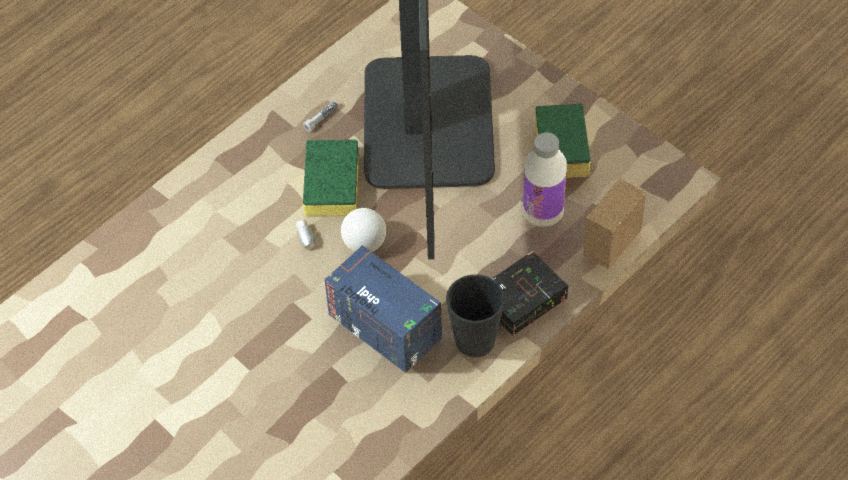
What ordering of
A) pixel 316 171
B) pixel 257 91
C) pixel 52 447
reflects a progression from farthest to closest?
1. pixel 257 91
2. pixel 316 171
3. pixel 52 447

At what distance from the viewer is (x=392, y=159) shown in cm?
239.4

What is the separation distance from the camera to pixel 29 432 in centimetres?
218.0

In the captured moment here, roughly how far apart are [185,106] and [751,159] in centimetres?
99.5

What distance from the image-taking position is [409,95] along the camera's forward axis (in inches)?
92.65

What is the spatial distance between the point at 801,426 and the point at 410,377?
884 mm

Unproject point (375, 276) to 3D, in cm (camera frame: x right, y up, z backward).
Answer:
(-5.8, -4.4, -220.3)

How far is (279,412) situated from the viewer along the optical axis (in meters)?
2.188

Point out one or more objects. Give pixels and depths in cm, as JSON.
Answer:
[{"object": "bottle", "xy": [544, 182], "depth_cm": 226.3}, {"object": "sponge", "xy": [330, 177], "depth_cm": 235.5}]

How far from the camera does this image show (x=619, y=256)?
230.6cm

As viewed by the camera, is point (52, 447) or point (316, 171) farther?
point (316, 171)

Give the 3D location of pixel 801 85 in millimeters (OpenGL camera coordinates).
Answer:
(668, 273, -3249)

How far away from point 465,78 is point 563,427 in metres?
0.658

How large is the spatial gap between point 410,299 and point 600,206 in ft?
0.879

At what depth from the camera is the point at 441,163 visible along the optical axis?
2389mm

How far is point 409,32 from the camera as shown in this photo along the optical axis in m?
2.256

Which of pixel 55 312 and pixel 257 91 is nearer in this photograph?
pixel 55 312

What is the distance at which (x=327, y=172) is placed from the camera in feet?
7.742
